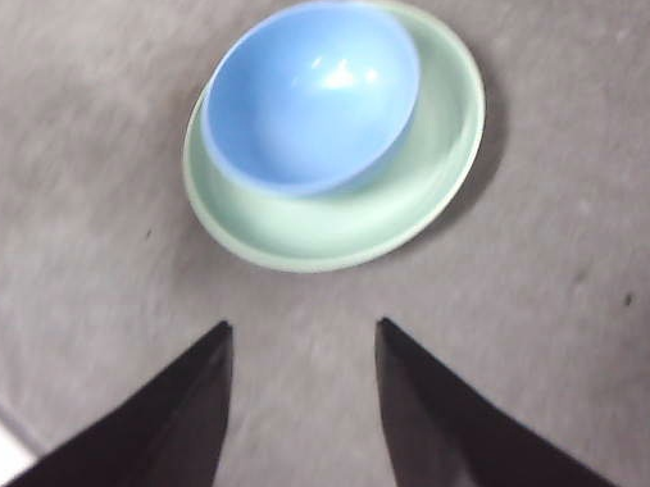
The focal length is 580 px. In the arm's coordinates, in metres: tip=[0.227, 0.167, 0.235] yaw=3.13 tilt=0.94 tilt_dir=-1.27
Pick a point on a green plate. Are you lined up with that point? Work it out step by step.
Green plate: pixel (332, 231)
Where the gripper would land, going straight down: (455, 447)
Gap right in the picture ≈ -0.057 m
Gap up in the picture ≈ 0.124 m
Picture right, in the arm's axes = (cos(yaw), sin(yaw)) = (cos(3.13), sin(3.13)) = (-1.000, 0.012)
Picture up, in the arm's axes = (-sin(yaw), cos(yaw)) = (-0.012, -1.000)
Move = gap right × picture right + gap up × picture up = -0.057 × (-1.000, 0.012) + 0.124 × (-0.012, -1.000) = (0.056, -0.125) m
Goal = tip + move = (0.227, 0.167) + (0.056, -0.125) = (0.283, 0.042) m
Distance to move = √(0.056² + (-0.125)²) = 0.137 m
Lined up (within 0.02 m)? 0.137 ≥ 0.02, so no
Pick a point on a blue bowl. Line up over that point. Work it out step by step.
Blue bowl: pixel (312, 99)
Where the gripper would land, going straight down: (455, 447)
Gap right in the picture ≈ -0.066 m
Gap up in the picture ≈ 0.217 m
Picture right, in the arm's axes = (cos(yaw), sin(yaw)) = (cos(3.13), sin(3.13)) = (-1.000, 0.012)
Picture up, in the arm's axes = (-sin(yaw), cos(yaw)) = (-0.012, -1.000)
Move = gap right × picture right + gap up × picture up = -0.066 × (-1.000, 0.012) + 0.217 × (-0.012, -1.000) = (0.063, -0.218) m
Goal = tip + move = (0.227, 0.167) + (0.063, -0.218) = (0.290, -0.051) m
Distance to move = √(0.063² + (-0.218)²) = 0.227 m
Lined up before the move (within 0.02 m)? 0.227 ≥ 0.02, so no
